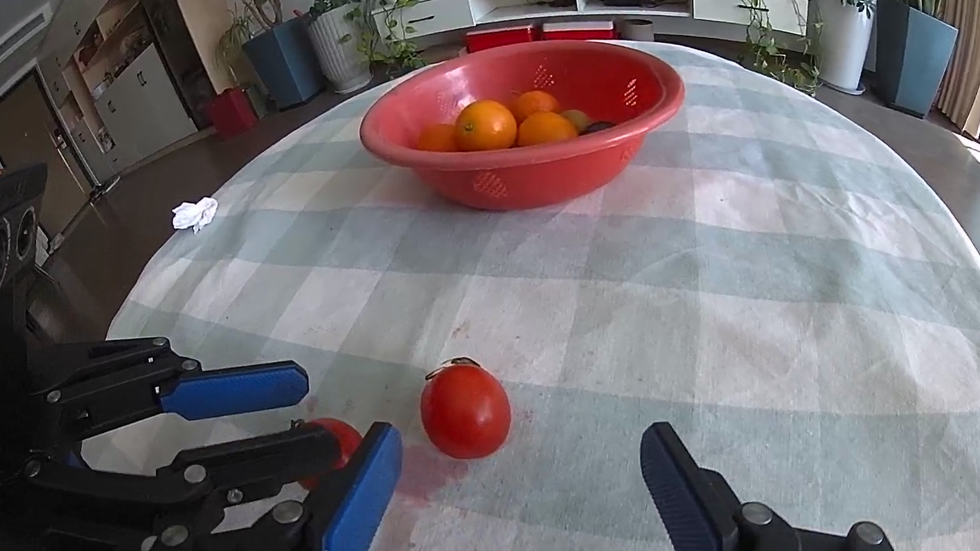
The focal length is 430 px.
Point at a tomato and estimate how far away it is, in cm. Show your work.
Pixel: (465, 405)
Opposite edges: (436, 370), (493, 451)
Size in the image = √((493 - 436)² + (451 - 370)²) = 99 px
Physical size ≈ 3.3 cm
Depth = focal length · physical size / size in the image = 430 · 3.3 / 99 = 14.3 cm
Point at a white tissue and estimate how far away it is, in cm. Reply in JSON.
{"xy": [199, 214], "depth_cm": 30.2}
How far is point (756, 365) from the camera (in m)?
0.151
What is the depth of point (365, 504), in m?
0.087
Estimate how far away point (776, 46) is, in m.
1.258
